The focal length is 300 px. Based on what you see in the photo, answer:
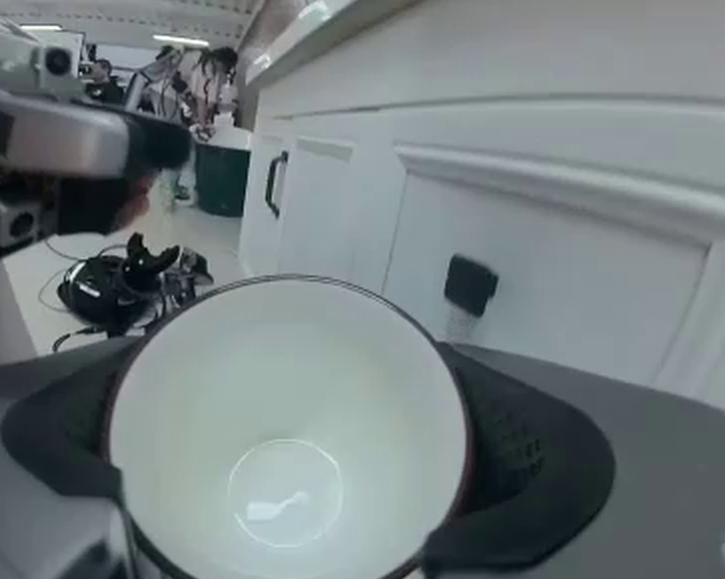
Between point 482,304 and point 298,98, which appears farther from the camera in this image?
point 298,98

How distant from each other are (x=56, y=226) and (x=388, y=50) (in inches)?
12.16

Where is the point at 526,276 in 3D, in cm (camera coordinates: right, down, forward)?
(8.5, -0.4, 15.5)

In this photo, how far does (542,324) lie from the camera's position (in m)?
0.150

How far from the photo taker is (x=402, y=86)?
215mm

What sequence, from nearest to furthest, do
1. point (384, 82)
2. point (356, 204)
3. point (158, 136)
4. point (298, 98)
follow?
point (158, 136) → point (384, 82) → point (356, 204) → point (298, 98)

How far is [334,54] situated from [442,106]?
231 millimetres

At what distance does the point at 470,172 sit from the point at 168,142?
17.3 centimetres

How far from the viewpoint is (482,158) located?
0.538 feet

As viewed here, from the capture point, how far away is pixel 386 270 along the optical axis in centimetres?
25.9

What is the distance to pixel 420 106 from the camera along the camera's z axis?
0.203m

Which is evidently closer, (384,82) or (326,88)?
(384,82)

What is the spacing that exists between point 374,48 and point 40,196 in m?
0.313

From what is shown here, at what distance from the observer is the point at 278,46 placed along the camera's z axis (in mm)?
385

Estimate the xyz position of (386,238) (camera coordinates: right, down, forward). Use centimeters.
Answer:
(2.1, -4.2, 25.6)

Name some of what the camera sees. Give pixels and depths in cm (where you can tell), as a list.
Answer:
- cup [284,466]
- knob [468,284]: 17.3 cm

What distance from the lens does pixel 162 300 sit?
2.836 ft

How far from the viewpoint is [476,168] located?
0.170 metres
